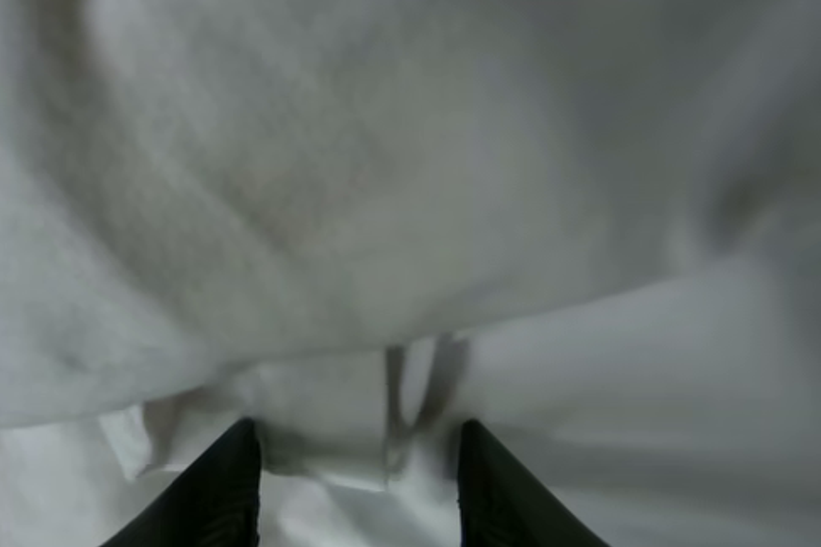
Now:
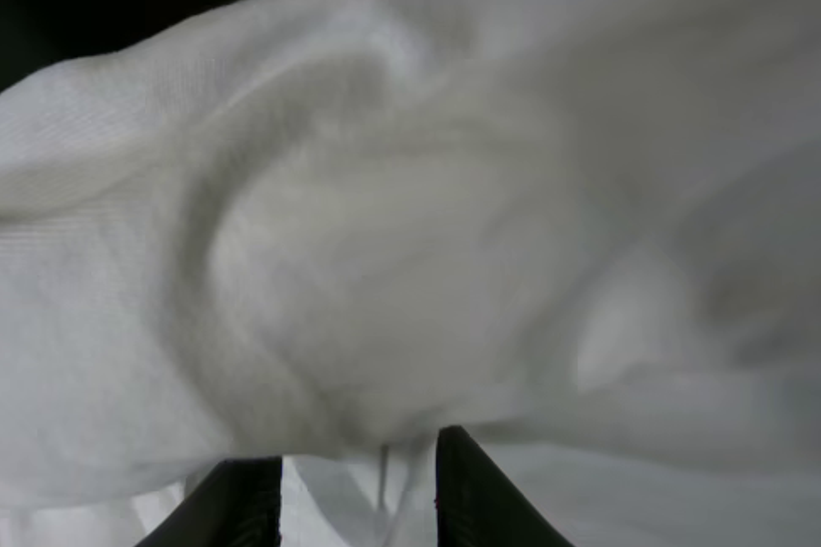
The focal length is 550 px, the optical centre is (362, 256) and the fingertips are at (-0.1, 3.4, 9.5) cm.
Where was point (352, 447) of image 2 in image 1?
[349, 344]
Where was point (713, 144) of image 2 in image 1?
out of view
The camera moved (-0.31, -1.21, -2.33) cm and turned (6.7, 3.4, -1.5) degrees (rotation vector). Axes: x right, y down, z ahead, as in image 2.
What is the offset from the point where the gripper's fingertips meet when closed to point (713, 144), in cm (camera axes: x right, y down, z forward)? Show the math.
Match in image 1: out of view, so can't triangulate
Depth ≈ 7.9 cm
Right of the camera = (x - centre x) · depth / focal length = (713 - 362) · 7.9 / 550 = 5.0 cm
Down from the camera = (y - centre y) · depth / focal length = (144 - 256) · 7.9 / 550 = -1.6 cm
Offset = (right, down, depth) - fingertips = (5.0, -1.6, 7.9) - (-0.1, 3.4, 9.5) = (5.1, -5.0, -1.6) cm
Is that point where the fingertips would close? no
